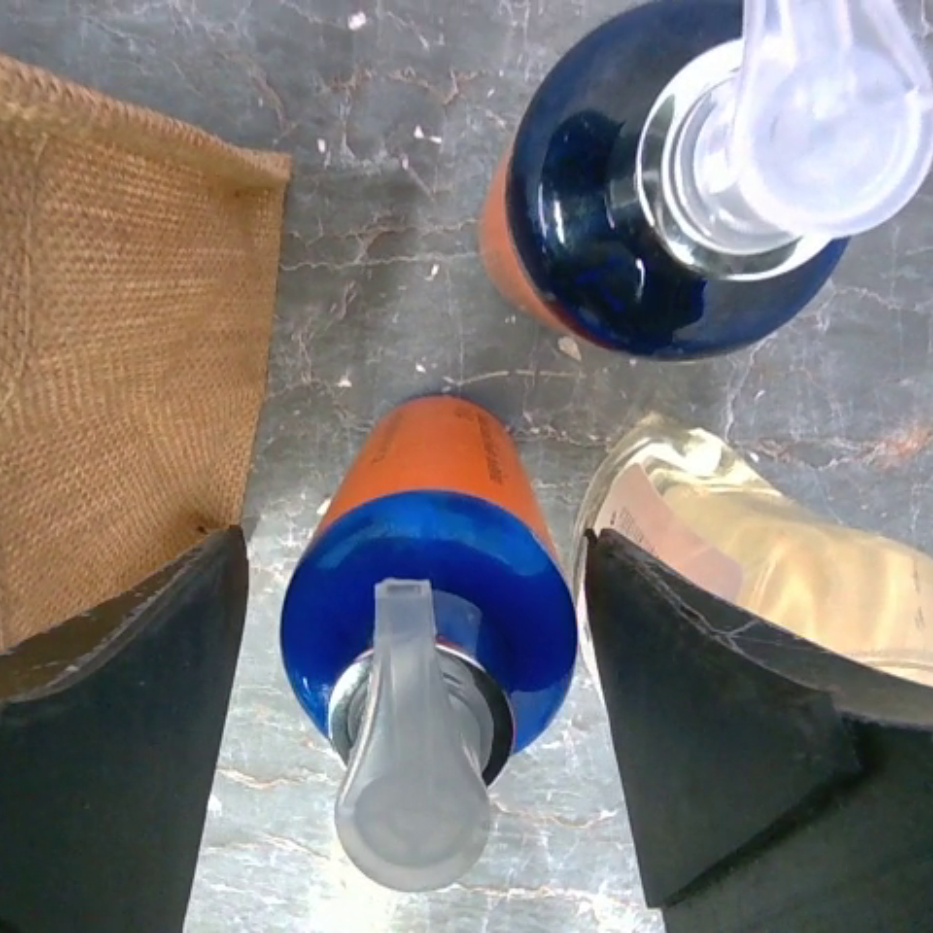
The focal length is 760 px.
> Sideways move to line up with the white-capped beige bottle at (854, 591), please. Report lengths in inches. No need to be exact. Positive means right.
+3
